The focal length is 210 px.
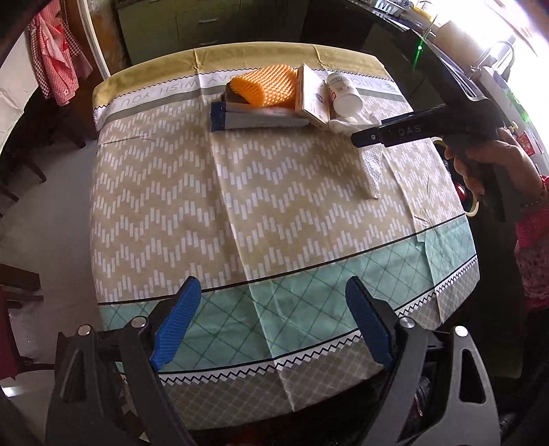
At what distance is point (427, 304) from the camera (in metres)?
0.217

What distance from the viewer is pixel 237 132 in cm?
24.9

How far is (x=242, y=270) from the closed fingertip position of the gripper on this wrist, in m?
0.078

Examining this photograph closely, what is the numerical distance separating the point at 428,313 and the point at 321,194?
0.225m

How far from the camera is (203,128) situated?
0.805 ft

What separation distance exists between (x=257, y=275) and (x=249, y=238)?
0.038 meters

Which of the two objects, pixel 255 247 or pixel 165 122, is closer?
pixel 255 247

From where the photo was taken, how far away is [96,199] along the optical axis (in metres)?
0.198

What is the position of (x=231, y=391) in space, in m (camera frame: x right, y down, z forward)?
(-0.042, 0.169, 0.162)

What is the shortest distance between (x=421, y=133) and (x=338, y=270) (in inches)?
6.33

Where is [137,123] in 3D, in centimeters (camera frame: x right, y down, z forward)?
(-19.9, -14.8, 23.8)

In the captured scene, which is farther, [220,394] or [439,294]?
[439,294]

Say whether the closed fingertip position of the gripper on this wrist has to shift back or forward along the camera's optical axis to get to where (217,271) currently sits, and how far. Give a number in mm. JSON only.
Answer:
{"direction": "forward", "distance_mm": 69}

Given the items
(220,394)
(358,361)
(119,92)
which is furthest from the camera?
(119,92)

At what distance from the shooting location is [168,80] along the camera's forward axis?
0.891ft

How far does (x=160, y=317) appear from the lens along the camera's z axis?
0.254 ft

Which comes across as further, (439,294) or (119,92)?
(119,92)

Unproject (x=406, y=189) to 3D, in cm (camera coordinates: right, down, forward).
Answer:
(19.7, -5.2, 26.4)

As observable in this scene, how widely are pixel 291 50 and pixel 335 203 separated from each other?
1.090 ft

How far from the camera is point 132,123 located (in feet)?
0.779

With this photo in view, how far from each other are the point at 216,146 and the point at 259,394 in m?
0.283

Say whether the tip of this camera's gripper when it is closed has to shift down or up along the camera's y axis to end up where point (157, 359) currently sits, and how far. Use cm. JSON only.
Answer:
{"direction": "down", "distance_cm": 1.7}

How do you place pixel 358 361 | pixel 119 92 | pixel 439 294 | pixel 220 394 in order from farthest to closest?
pixel 119 92, pixel 439 294, pixel 358 361, pixel 220 394

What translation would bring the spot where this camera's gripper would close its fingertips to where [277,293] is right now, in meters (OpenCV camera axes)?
(0.005, 0.033, 0.070)

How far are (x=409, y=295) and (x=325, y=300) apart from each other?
123mm

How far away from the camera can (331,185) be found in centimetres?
24.6

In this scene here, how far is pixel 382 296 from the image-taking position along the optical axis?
21.3 centimetres
